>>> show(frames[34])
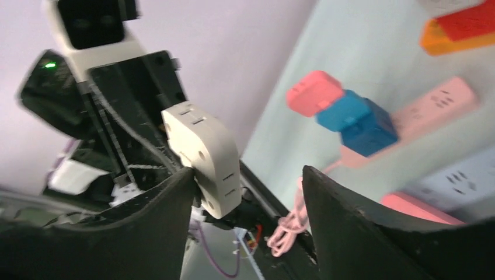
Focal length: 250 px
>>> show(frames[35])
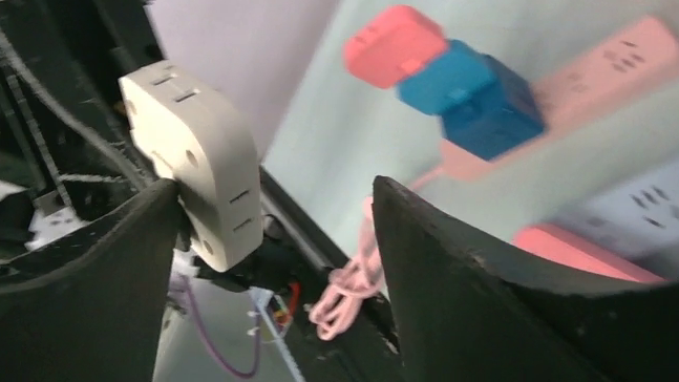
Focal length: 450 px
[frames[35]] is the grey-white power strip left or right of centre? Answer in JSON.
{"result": "right"}
